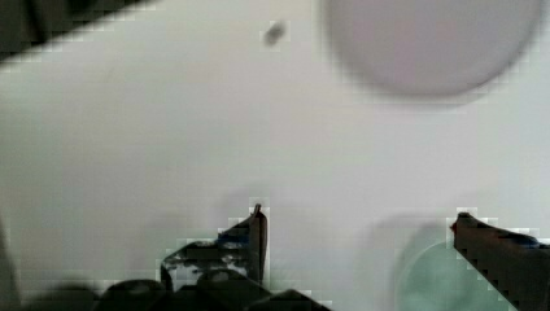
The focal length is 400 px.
### I'd like the distance from the camera to point (536, 284).
a: 117 mm
b: 218 mm
a

### Say the depth of point (138, 254).
a: 857 mm
b: 1596 mm
c: 460 mm
d: 247 mm
c

### how far behind point (162, 287), depth-wise, is point (496, 270)?
a: 27 mm
b: 41 mm
c: 18 mm
b

### whats closer to the camera point (522, 258) or point (183, 297)
a: point (183, 297)
b: point (522, 258)
a

### From this vantage point, how far off is point (522, 288)?
a: 125 mm
b: 190 mm
a

